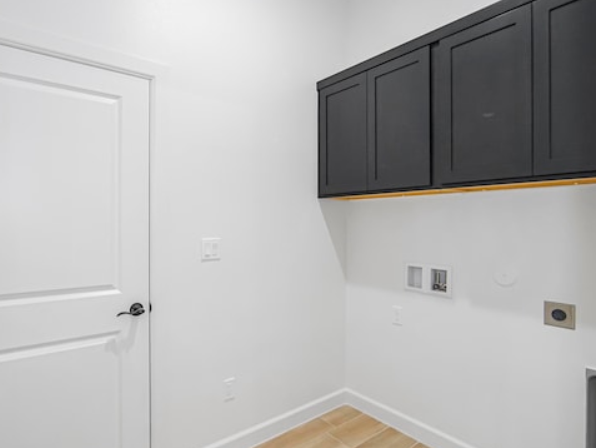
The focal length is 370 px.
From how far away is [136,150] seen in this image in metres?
1.76

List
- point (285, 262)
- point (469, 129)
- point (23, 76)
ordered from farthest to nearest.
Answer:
point (285, 262) > point (469, 129) > point (23, 76)

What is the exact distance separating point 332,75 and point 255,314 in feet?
5.42

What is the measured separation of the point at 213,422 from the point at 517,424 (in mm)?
1613

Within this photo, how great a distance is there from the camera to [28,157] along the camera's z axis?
4.82 feet

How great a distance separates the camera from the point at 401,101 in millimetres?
2076

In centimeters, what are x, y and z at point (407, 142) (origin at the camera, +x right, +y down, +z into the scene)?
(58, -44, 205)

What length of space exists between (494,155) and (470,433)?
60.5 inches

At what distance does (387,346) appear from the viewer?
2.56m

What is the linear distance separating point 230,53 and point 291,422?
2.35 m

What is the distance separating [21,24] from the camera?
1.44 meters

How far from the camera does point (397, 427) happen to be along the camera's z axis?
2472mm

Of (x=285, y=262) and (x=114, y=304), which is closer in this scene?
(x=114, y=304)

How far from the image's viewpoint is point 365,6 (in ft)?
8.84

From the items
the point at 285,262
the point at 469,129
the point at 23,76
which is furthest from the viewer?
the point at 285,262

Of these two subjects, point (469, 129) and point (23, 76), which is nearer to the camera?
point (23, 76)

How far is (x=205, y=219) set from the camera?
6.65 feet

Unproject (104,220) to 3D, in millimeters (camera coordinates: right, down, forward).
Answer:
(-923, -15, 1671)

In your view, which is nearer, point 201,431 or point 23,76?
point 23,76

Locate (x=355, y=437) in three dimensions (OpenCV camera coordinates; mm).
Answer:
(356, 1355, 2370)

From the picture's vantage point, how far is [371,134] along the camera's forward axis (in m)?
2.23

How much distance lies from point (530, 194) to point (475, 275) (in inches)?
19.8

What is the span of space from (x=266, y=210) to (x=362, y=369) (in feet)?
4.51
